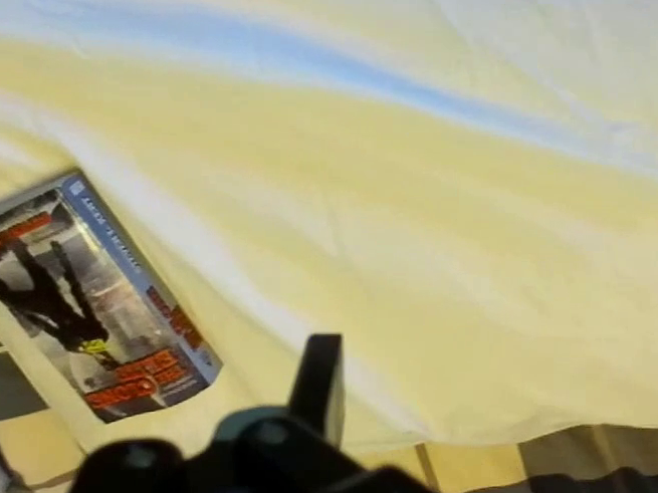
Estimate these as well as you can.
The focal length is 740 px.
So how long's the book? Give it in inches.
roughly 6.8 inches
